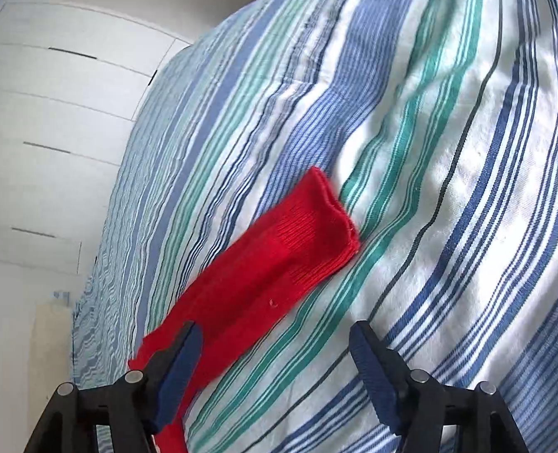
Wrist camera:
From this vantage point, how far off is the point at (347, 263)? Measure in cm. The point at (347, 263) sits about 12.9 cm away.
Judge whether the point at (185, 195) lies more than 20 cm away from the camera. Yes
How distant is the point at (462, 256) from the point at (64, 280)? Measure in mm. My estimate is 2668 mm.
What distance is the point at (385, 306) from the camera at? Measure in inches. Looks like 4.2 in.
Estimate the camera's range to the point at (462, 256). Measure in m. Close to 0.085 m.
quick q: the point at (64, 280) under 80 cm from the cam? No
